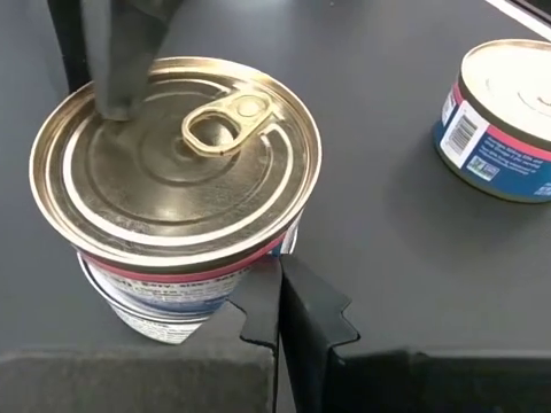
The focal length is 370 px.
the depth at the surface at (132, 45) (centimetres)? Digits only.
11.8

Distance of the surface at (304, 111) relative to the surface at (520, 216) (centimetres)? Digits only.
14.4

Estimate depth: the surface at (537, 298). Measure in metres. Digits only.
0.172

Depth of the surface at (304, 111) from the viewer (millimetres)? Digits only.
123

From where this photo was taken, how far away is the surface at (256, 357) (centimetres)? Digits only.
3.6

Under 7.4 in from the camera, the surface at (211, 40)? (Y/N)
N

